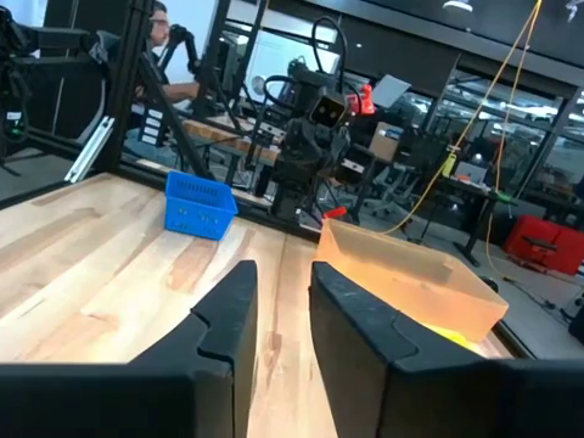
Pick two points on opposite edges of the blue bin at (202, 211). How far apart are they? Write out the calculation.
Real size ≈ 10.2 cm
Edge pixels: (167, 199), (233, 215)
Apparent size = √((233 - 167)² + (215 - 199)²) = 68 px
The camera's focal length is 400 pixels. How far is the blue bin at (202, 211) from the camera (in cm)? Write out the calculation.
Depth = focal length × real size / apparent size = 400 × 10.2 / 68 = 60.0 cm
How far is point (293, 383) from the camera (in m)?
0.36
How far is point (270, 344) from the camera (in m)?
0.41
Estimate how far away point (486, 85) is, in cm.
401.7
